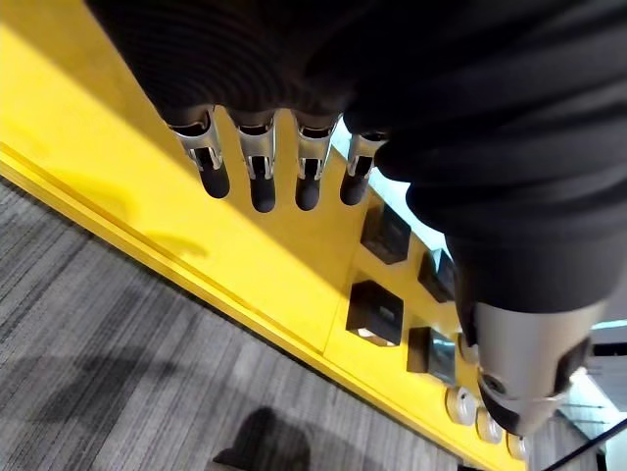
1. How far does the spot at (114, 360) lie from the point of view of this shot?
About 0.516m.
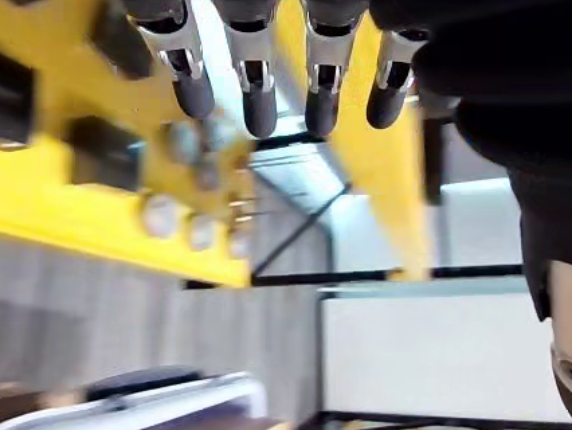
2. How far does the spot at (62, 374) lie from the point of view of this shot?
About 0.950m.
